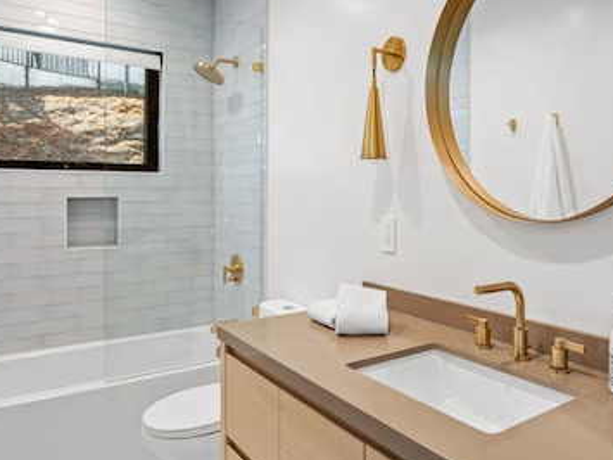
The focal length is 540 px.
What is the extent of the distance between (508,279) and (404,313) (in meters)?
0.46

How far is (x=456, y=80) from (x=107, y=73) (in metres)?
2.06

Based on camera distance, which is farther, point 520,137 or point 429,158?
point 429,158

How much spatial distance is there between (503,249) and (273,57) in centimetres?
168

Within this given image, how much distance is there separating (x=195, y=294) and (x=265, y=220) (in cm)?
50

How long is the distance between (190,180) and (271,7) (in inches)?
37.2

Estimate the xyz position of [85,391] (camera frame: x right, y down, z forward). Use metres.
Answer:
(-0.92, 0.68, 2.56)

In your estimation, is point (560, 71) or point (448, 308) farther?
point (448, 308)

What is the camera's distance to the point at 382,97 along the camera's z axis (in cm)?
191

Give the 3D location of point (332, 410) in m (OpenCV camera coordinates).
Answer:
(0.06, 0.38, 1.19)

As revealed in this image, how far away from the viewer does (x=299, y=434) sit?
134 centimetres

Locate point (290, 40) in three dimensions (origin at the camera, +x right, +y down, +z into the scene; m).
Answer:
(-0.07, -0.89, 2.51)

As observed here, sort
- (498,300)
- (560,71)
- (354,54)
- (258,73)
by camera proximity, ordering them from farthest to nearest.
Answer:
1. (258,73)
2. (354,54)
3. (498,300)
4. (560,71)

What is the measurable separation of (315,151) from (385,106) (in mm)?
523

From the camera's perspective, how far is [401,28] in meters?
1.79

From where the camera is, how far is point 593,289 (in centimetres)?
122

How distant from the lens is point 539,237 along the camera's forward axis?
1.35 meters

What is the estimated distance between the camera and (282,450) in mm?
1434

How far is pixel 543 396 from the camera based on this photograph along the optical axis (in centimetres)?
117

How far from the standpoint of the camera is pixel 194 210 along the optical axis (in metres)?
2.77

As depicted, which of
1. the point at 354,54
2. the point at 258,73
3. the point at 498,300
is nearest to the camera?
the point at 498,300

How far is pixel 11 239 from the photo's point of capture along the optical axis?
122 inches
